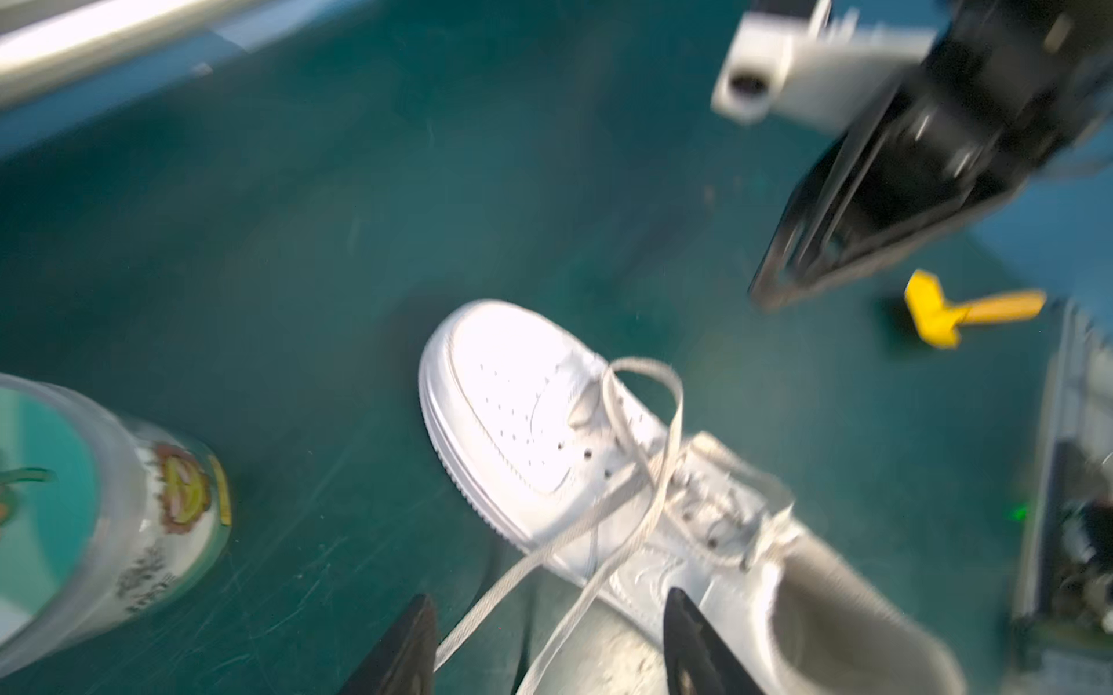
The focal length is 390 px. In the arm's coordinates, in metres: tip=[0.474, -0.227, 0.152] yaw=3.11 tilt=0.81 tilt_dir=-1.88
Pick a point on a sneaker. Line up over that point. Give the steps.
Sneaker: pixel (624, 503)
Where the gripper would land: (478, 547)
Gap right in the image: about 0.058 m
Gap up in the image: about 0.022 m
Image right, in the arm's axes = (cos(yaw), sin(yaw)) = (cos(3.11), sin(3.11)) = (-1.000, 0.032)
Image up, in the arm's axes = (-sin(yaw), cos(yaw)) = (-0.032, -1.000)
Move = gap right * image right + gap up * image up = 0.058 * (-1.000, 0.032) + 0.022 * (-0.032, -1.000) = (-0.059, -0.020) m
New position = tip + move = (0.474, -0.227) + (-0.059, -0.020) = (0.415, -0.247) m
Distance to move = sqrt((-0.059)^2 + (-0.020)^2) = 0.062 m
Lined up already (within 0.02 m)? 0.062 >= 0.02, so no
